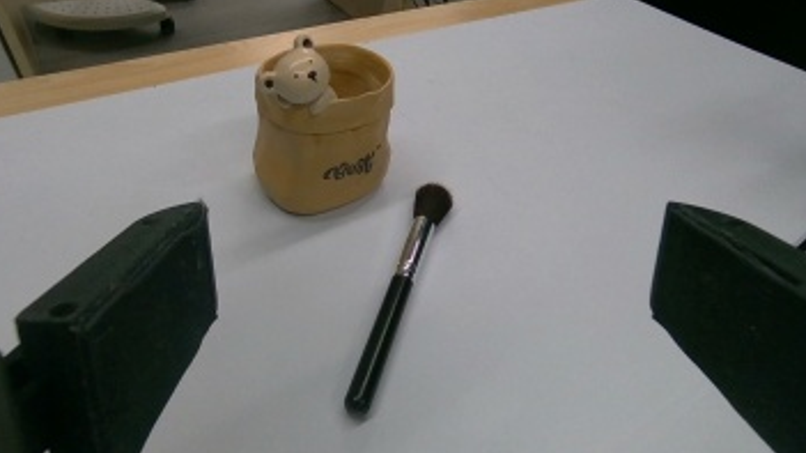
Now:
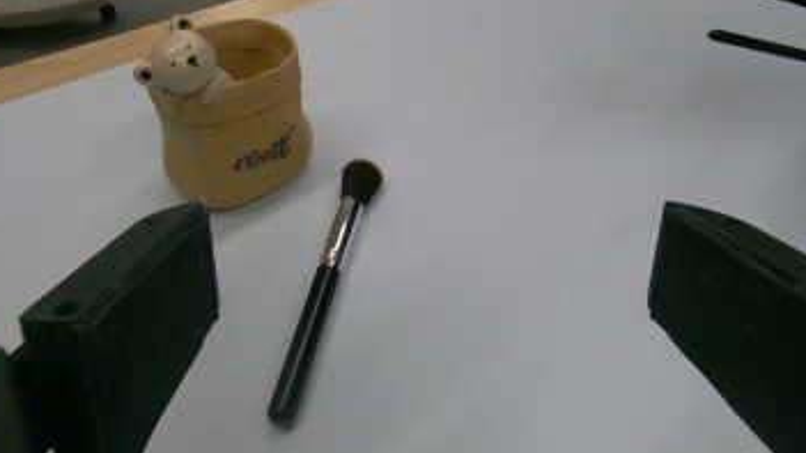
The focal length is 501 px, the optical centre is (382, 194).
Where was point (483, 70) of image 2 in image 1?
[545, 116]
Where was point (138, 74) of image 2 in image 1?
[262, 82]
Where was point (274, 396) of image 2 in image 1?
[351, 388]
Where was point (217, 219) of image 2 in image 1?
[297, 222]
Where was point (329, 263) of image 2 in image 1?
[404, 274]
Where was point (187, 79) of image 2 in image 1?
[304, 91]
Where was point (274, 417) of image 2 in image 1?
[351, 407]
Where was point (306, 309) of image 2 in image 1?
[382, 312]
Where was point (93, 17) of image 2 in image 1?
[152, 28]
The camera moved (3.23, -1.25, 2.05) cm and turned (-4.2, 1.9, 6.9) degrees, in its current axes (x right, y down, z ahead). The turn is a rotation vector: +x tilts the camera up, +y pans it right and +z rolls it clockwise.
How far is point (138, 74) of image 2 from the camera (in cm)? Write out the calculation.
Same point in image 1: (262, 82)
Lens distortion: small
With the camera's turn undone = (262, 82) rotated by (4.2, -1.9, -6.9) degrees = (227, 58)
Parallax in x = 227 - 138 = 89 px
Pixels from centre = 227 - 382 = -155 px
Depth = (focal length · move right - pixels from centre · move ahead) / parallax = (501 · 3.23 - (-155) · 2.05) / 89 = (1618.23 - (-317.75)) / 89 = 1935.98 / 89 = 21.8 cm
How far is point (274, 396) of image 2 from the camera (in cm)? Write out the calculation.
Same point in image 1: (351, 388)
Lens distortion: small
With the camera's turn undone = (351, 388) rotated by (4.2, -1.9, -6.9) degrees = (356, 350)
Parallax in x = 356 - 274 = 82 px
Pixels from centre = 356 - 382 = -26 px
Depth = (focal length · move right - pixels from centre · move ahead) / parallax = (501 · 3.23 - (-26) · 2.05) / 82 = (1618.23 - (-53.3)) / 82 = 1671.53 / 82 = 20.4 cm
